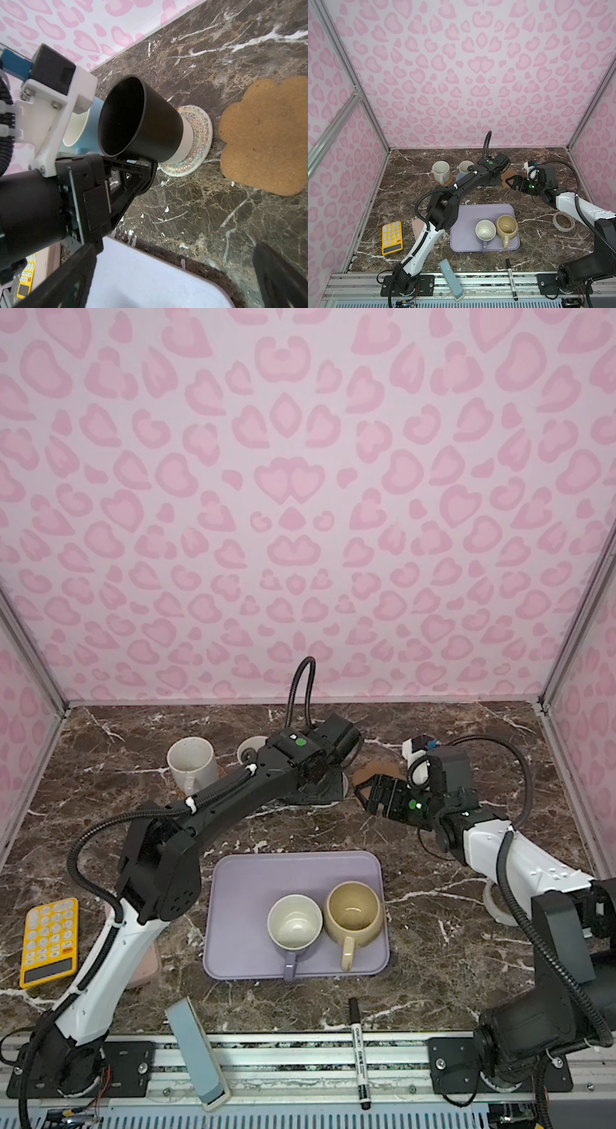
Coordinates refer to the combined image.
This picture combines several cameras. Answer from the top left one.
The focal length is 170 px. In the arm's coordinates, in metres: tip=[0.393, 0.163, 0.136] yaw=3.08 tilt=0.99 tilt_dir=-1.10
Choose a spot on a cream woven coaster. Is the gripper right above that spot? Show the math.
Cream woven coaster: pixel (197, 139)
Spot straight below the gripper: (242, 235)
Offset right in the image: about -0.043 m
Offset up in the image: about 0.116 m
Image right, in the arm's axes = (cos(yaw), sin(yaw)) = (cos(3.08), sin(3.08)) = (-0.998, 0.062)
Image up, in the arm's axes = (-sin(yaw), cos(yaw)) = (-0.062, -0.998)
Move = offset right * image right + offset up * image up = -0.043 * (-0.998, 0.062) + 0.116 * (-0.062, -0.998) = (0.036, -0.118) m
Goal = tip + move = (0.393, 0.163) + (0.036, -0.118) = (0.429, 0.045) m
Distance to move = sqrt(0.036^2 + (-0.118)^2) = 0.123 m
Lined up (within 0.02 m)? 0.123 >= 0.02, so no
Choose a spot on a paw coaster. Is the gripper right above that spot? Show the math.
Paw coaster: pixel (277, 133)
Spot straight below the gripper: (242, 235)
Offset right in the image: about 0.052 m
Offset up in the image: about 0.096 m
Image right, in the arm's axes = (cos(yaw), sin(yaw)) = (cos(3.08), sin(3.08)) = (-0.998, 0.062)
Image up, in the arm's axes = (-sin(yaw), cos(yaw)) = (-0.062, -0.998)
Move = offset right * image right + offset up * image up = 0.052 * (-0.998, 0.062) + 0.096 * (-0.062, -0.998) = (-0.058, -0.093) m
Goal = tip + move = (0.393, 0.163) + (-0.058, -0.093) = (0.335, 0.070) m
Distance to move = sqrt((-0.058)^2 + (-0.093)^2) = 0.110 m
Lined up (within 0.02 m)? 0.110 >= 0.02, so no
